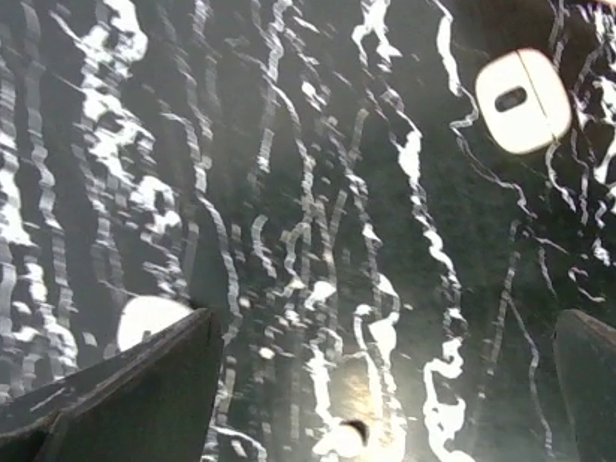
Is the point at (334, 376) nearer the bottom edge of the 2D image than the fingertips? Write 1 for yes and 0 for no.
1.
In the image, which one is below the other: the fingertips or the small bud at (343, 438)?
The small bud at (343, 438).
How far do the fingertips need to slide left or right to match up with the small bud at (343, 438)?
Left: 2.6 cm.
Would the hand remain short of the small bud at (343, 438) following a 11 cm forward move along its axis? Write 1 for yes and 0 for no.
0
